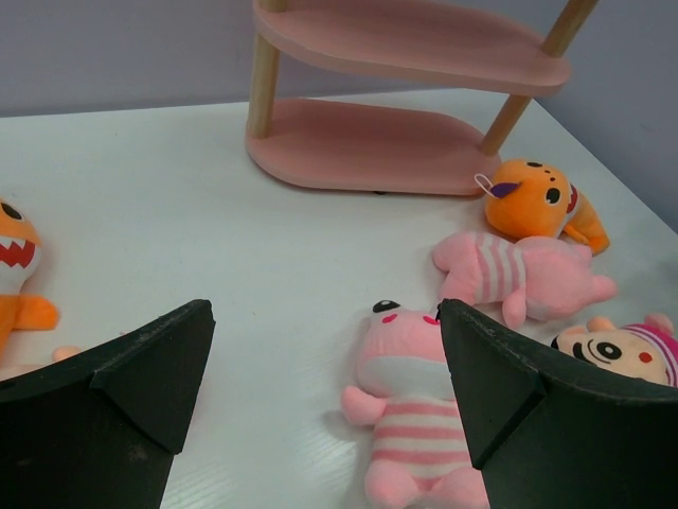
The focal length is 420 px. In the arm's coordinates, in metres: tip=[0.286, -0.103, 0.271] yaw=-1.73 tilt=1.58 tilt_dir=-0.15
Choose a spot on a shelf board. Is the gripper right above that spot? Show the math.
Shelf board: pixel (425, 41)
Spot straight below the gripper: (272, 474)
Gap right in the image ≈ 0.113 m
Gap up in the image ≈ 0.402 m
Image right, in the arm's axes = (cos(yaw), sin(yaw)) = (cos(-1.73), sin(-1.73)) = (-0.159, -0.987)
Image up, in the arm's axes = (-sin(yaw), cos(yaw)) = (0.987, -0.159)
Move = gap right · image right + gap up · image up = 0.113 · (-0.159, -0.987) + 0.402 · (0.987, -0.159) = (0.379, -0.175) m
Goal = tip + move = (0.286, -0.103) + (0.379, -0.175) = (0.665, -0.278) m
Length of the move = √(0.379² + (-0.175)²) = 0.417 m
Lined up (within 0.02 m)? 0.417 ≥ 0.02, so no
